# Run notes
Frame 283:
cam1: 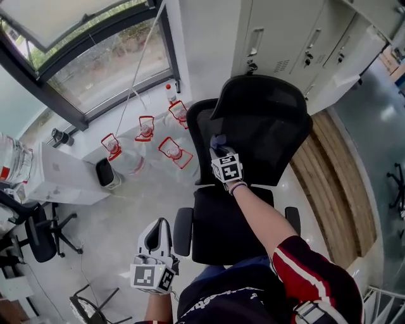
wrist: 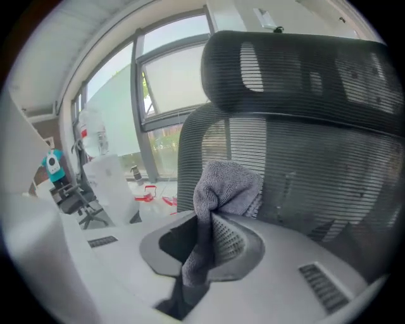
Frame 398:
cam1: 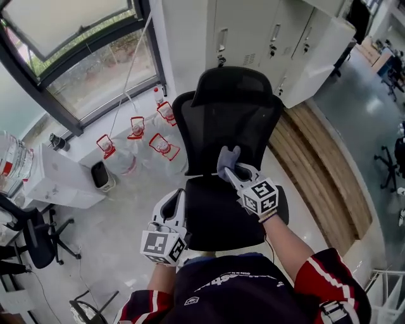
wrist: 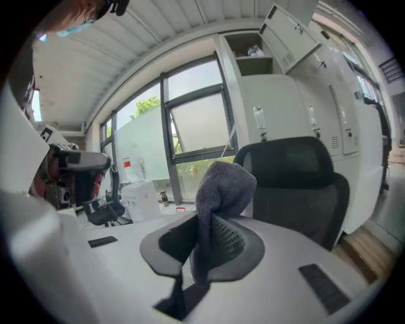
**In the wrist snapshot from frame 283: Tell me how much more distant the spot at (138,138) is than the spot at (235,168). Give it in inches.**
34.4 in

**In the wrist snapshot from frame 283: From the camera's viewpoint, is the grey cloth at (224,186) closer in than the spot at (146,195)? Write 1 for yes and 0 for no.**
1

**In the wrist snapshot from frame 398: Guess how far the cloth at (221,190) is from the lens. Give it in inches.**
3.9 in

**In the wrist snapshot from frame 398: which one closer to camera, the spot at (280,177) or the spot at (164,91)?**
the spot at (280,177)

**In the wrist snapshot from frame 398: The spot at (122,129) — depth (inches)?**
68.4 in

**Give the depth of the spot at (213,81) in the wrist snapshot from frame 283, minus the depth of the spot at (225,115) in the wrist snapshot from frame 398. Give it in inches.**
-42.5 in

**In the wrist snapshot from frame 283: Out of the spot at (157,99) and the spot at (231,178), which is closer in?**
the spot at (231,178)

